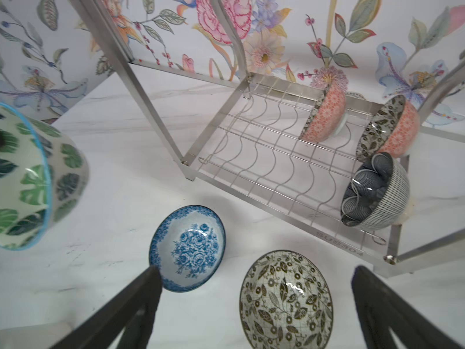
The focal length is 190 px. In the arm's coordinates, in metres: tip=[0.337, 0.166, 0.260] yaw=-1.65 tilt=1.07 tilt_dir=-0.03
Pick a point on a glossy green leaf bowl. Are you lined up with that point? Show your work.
Glossy green leaf bowl: at (36, 172)
Going straight down, the gripper lands at: (266, 297)
Offset right in the picture ~ -0.246 m
Offset up in the picture ~ 0.106 m
Picture right, in the arm's axes = (cos(yaw), sin(yaw)) = (cos(-1.65), sin(-1.65)) = (-0.079, -0.997)
Picture up, in the arm's axes = (-sin(yaw), cos(yaw)) = (0.997, -0.079)
Move = offset right * picture right + offset up * picture up = -0.246 * (-0.079, -0.997) + 0.106 * (0.997, -0.079) = (0.125, 0.237) m
Target = tip + move = (0.337, 0.166) + (0.125, 0.237) = (0.462, 0.403) m
Length of the move = sqrt(0.125**2 + 0.237**2) = 0.268 m
Lined up (within 0.02 m)? 0.268 >= 0.02, so no
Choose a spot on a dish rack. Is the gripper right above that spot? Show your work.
Dish rack: at (247, 154)
Going straight down, the gripper lands at: (266, 297)
Offset right in the picture ~ -0.034 m
Offset up in the picture ~ 0.259 m
Picture right, in the arm's axes = (cos(yaw), sin(yaw)) = (cos(-1.65), sin(-1.65)) = (-0.079, -0.997)
Picture up, in the arm's axes = (-sin(yaw), cos(yaw)) = (0.997, -0.079)
Move = offset right * picture right + offset up * picture up = -0.034 * (-0.079, -0.997) + 0.259 * (0.997, -0.079) = (0.261, 0.013) m
Target = tip + move = (0.337, 0.166) + (0.261, 0.013) = (0.598, 0.179) m
Length of the move = sqrt(0.261**2 + 0.013**2) = 0.261 m
Lined up (within 0.02 m)? 0.261 >= 0.02, so no
